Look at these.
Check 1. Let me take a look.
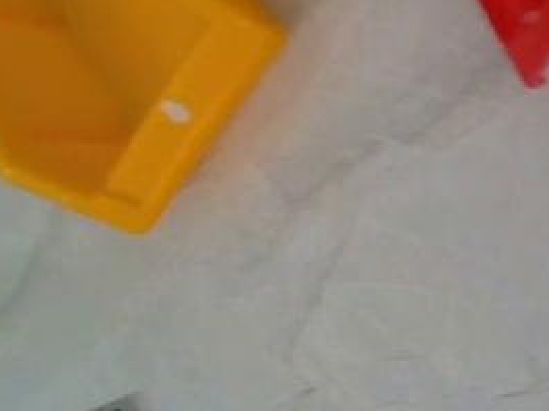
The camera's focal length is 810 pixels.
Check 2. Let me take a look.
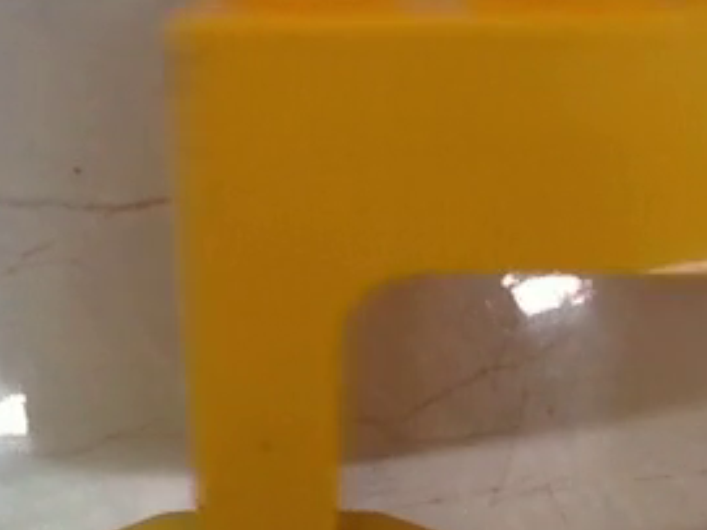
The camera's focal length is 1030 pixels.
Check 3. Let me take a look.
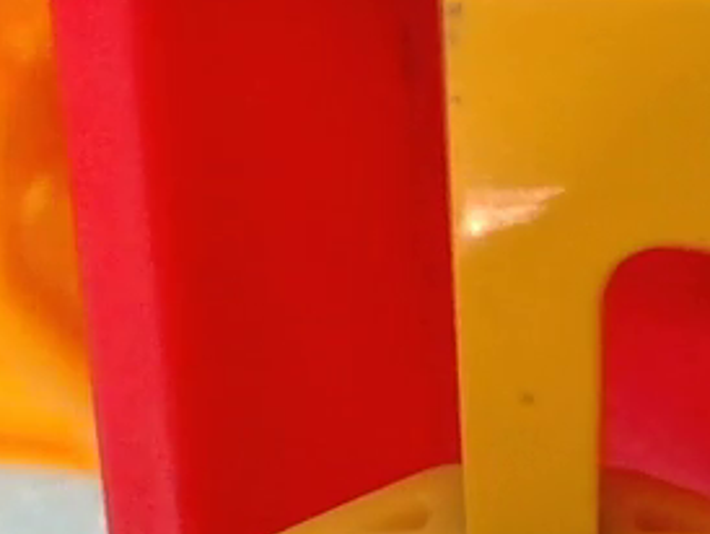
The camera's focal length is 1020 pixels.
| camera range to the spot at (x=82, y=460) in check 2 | 10.3cm |
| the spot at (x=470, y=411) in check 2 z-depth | 10.6cm |
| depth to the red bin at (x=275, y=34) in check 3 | 12.1cm |
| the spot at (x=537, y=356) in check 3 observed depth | 6.4cm |
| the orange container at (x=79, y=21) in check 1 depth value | 44.3cm |
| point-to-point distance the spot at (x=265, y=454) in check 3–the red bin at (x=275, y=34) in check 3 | 4.8cm |
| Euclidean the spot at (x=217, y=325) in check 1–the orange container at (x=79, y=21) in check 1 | 17.9cm |
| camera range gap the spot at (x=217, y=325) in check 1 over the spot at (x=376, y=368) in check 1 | 5.7cm |
